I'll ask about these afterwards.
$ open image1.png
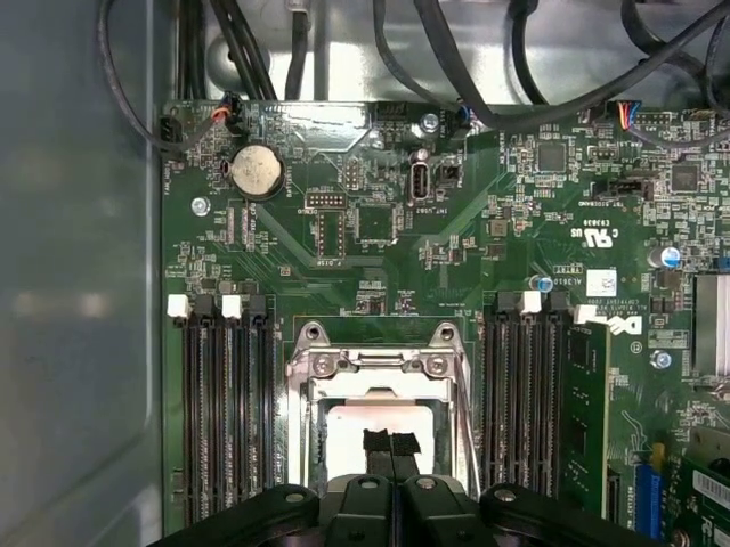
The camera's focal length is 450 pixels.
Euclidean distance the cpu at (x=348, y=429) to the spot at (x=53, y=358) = 107 millimeters
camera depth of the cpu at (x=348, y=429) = 183 millimeters
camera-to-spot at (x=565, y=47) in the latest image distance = 204 millimeters
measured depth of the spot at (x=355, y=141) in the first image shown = 189 millimeters
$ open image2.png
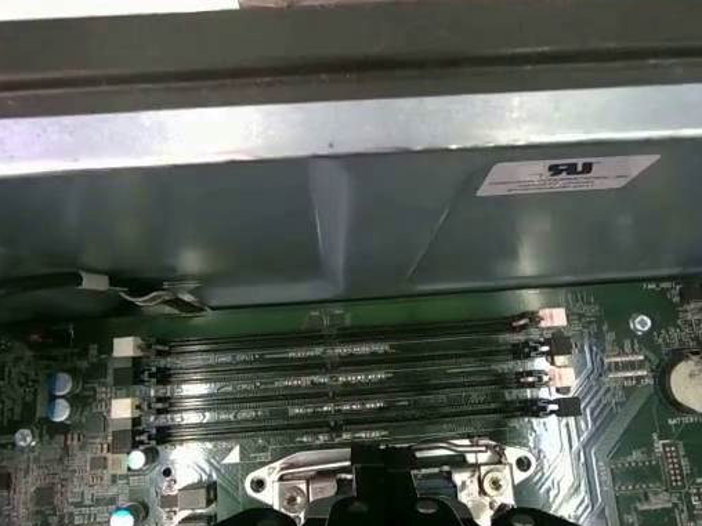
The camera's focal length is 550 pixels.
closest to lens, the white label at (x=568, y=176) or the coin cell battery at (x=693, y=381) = The white label
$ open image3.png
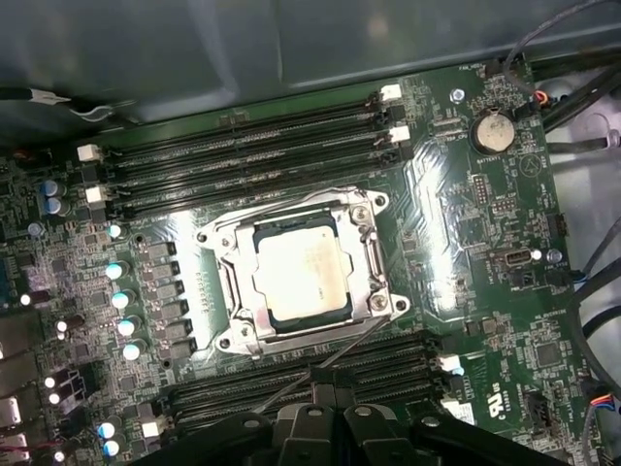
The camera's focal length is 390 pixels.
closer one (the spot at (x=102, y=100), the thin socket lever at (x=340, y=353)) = The spot at (x=102, y=100)
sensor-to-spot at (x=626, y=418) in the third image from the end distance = 195 millimeters
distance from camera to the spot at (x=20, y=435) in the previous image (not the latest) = 195 millimeters
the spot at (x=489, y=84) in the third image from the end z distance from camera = 204 millimeters
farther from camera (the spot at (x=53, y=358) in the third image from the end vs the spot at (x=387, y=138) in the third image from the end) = The spot at (x=387, y=138) in the third image from the end
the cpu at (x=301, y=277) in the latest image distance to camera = 196 millimeters
